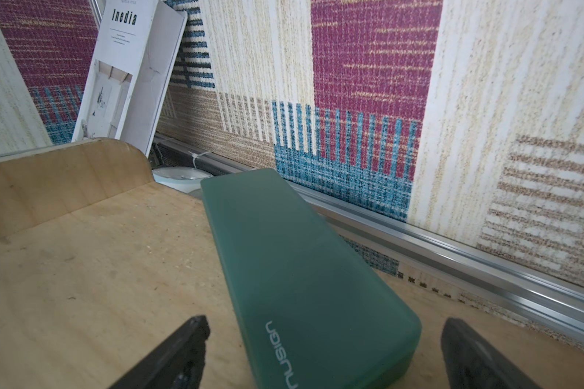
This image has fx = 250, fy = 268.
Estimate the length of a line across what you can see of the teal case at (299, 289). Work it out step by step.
True size: about 7.1 cm
Edges: (234, 308), (371, 269)
Size in pixels = sqrt((371 - 234)^2 + (308 - 269)^2) = 142 px
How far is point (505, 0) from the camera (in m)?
0.179
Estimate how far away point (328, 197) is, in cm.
34.4
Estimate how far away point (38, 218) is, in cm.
20.7
